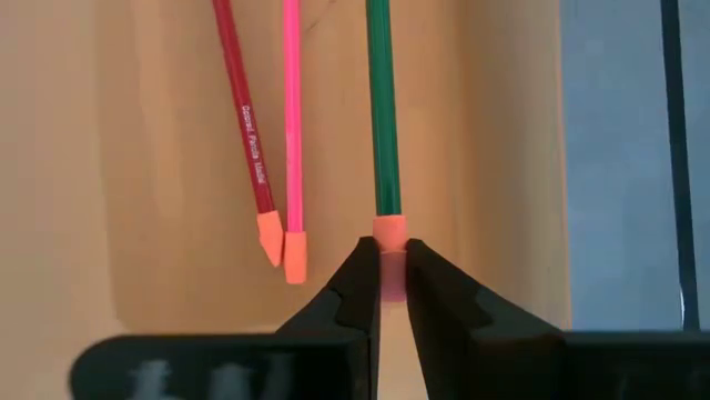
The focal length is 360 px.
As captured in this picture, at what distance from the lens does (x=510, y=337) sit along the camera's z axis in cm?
5.7

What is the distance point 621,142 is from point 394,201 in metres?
0.202

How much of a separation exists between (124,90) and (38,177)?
0.052 m

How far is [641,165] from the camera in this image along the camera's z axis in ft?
0.751

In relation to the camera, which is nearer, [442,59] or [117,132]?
[117,132]

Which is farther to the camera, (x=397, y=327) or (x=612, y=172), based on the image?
(x=612, y=172)

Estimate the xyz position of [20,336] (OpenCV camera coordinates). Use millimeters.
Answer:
(-145, 60, 154)

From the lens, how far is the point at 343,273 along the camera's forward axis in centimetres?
8.3

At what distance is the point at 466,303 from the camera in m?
0.069

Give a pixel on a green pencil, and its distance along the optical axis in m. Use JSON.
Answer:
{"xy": [385, 111], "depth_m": 0.104}

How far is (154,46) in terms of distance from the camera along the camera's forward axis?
16.2cm

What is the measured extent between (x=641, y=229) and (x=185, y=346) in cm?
28.1

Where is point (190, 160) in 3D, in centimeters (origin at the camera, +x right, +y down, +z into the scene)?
(-7.7, -1.7, 16.7)

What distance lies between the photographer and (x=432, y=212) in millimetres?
191

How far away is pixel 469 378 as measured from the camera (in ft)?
0.191

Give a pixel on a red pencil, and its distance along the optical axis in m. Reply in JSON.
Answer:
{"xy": [246, 111], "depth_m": 0.166}

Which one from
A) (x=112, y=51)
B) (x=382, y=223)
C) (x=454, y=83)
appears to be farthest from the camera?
(x=454, y=83)

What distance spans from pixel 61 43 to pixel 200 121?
0.065 meters

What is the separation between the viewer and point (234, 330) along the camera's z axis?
0.172 meters
